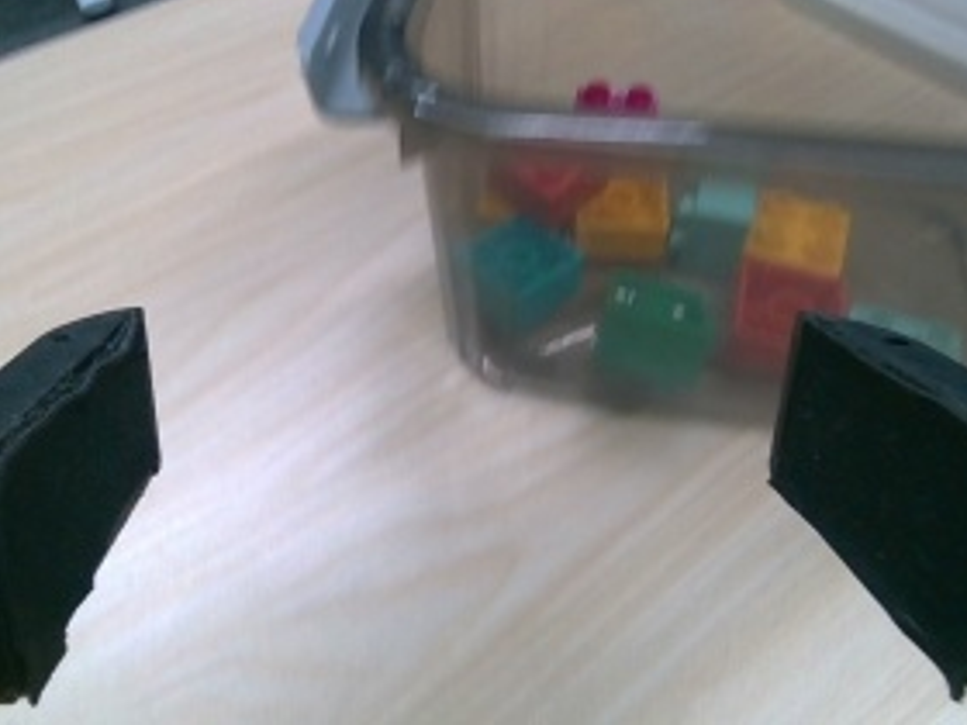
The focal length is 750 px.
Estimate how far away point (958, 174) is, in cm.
13.2
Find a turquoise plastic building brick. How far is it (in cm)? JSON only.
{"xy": [526, 264], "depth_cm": 19.6}
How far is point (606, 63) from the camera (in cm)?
36.0
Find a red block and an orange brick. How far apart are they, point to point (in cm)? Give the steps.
Red block: at (782, 291), depth ≈ 18.0 cm
Orange brick: at (623, 219), depth ≈ 17.0 cm
Offset in the image plane ≈ 4.4 cm
Depth offset = 18.0 - 17.0 = 1.0 cm
Distance = √(offset in the image plane² + depth offset²) = √(4.4² + 1.0²) = 4.5 cm
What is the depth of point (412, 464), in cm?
24.4
